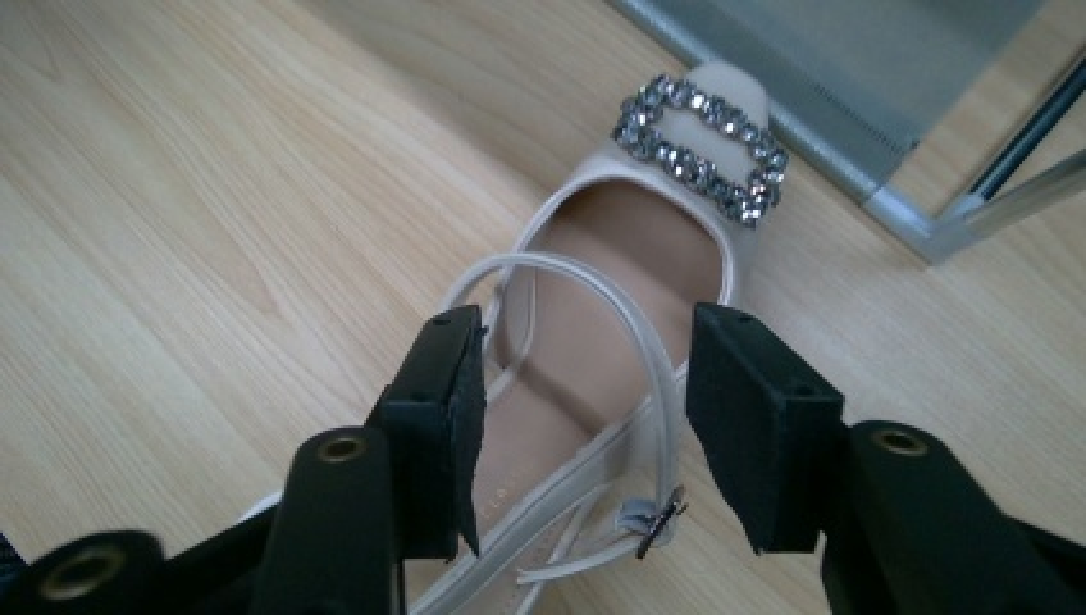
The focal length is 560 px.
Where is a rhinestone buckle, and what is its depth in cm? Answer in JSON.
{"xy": [744, 201], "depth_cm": 17.6}
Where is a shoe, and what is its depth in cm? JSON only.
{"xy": [636, 244], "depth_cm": 18.8}
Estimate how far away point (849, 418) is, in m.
0.199
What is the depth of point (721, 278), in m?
0.181
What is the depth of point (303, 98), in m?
0.228
